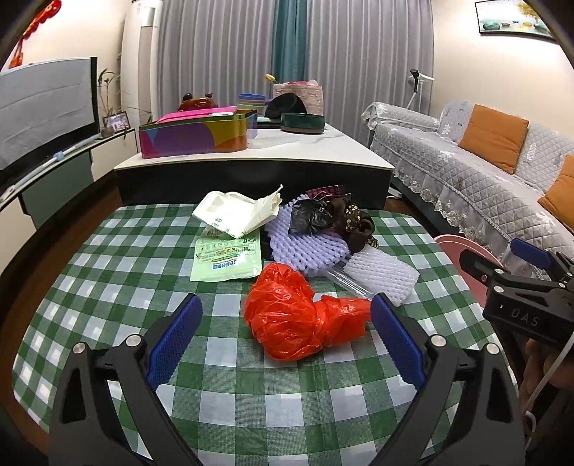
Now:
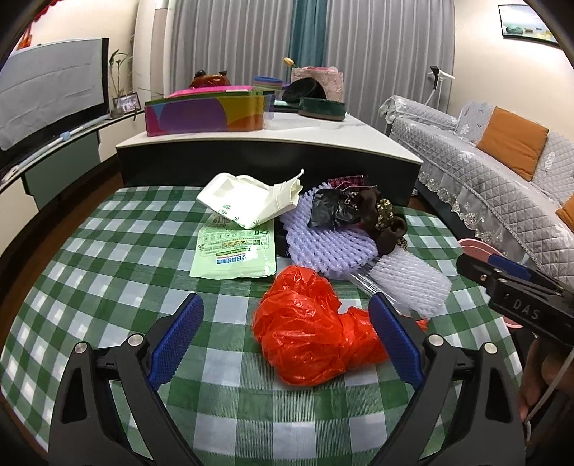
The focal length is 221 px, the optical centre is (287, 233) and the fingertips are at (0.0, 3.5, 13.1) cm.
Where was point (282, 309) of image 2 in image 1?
[265, 295]
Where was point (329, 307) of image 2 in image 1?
[303, 294]
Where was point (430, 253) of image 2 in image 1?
[403, 250]
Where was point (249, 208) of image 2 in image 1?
[238, 220]
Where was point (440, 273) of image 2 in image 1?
[409, 266]
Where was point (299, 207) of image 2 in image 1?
[280, 217]
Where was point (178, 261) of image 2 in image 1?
[179, 269]
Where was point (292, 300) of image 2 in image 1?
[272, 288]
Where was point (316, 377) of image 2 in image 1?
[297, 351]
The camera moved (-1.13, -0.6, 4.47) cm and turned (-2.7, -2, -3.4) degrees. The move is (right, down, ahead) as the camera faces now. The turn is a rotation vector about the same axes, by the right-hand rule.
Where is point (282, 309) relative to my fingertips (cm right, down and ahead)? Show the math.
Same point in image 1: (265, 295)
Lens distortion: small
Without the rotation = (265, 295) rotated by (2.7, 2, 3.4) degrees = (270, 283)
Parallax in y = 283 - 309 = -26 px
Pixels from centre = 283 - 233 = 50 px
Depth = (focal length * move down - pixels from centre * move ahead) / parallax = (221 * (-0.6) - 50 * 4.47) / (-26) = (-132.6 - 223.5) / (-26) = -356.1 / (-26) = 13.7 cm
Right of the camera: about -0.3 cm
Down from the camera: about 4.9 cm
From the fingertips = (right, down, depth) - fingertips = (-0.3, 4.9, 13.7) - (0.0, 3.5, 13.1) = (-0.3, 1.4, 0.6) cm
Would the fingertips close on that exact spot? maybe
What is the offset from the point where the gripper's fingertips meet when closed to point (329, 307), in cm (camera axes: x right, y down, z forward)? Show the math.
Same point in image 1: (303, 294)
Lens distortion: small
Without the rotation = (303, 294) rotated by (2.7, 2, 3.4) degrees = (307, 284)
Parallax in y = 284 - 307 = -23 px
Pixels from centre = 284 - 233 = 51 px
Depth = (focal length * move down - pixels from centre * move ahead) / parallax = (221 * (-0.6) - 51 * 4.47) / (-23) = (-132.6 - 227.97) / (-23) = -360.57 / (-23) = 15.7 cm
Right of the camera: about 3.2 cm
Down from the camera: about 5.5 cm
From the fingertips = (right, down, depth) - fingertips = (3.2, 5.5, 15.7) - (0.0, 3.5, 13.1) = (3.2, 2.0, 2.6) cm
Would the fingertips close on that exact spot? no
